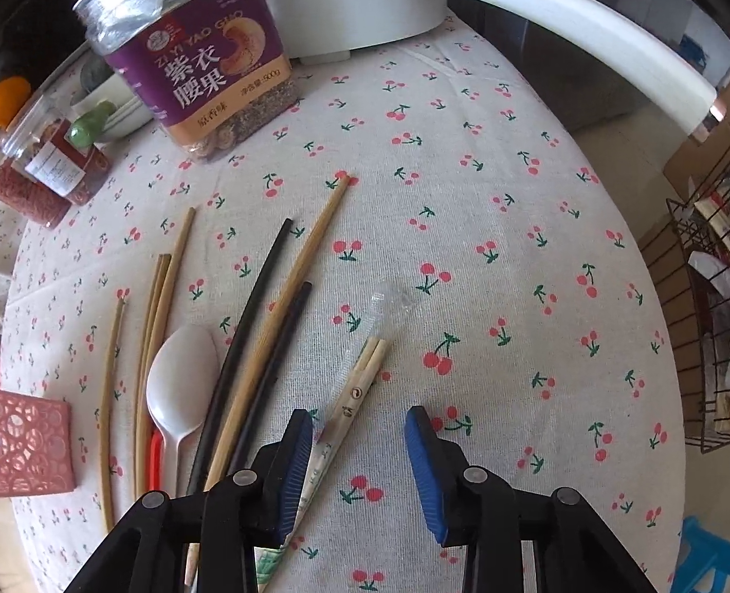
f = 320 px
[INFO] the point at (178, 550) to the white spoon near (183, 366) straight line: 89 mm.
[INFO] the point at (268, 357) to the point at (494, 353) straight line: 98 mm.
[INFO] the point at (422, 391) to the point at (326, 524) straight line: 71 mm.
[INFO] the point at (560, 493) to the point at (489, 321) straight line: 82 mm.
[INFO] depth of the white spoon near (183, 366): 124 mm.
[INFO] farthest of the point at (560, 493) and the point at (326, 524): The point at (326, 524).
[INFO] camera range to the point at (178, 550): 50 mm.
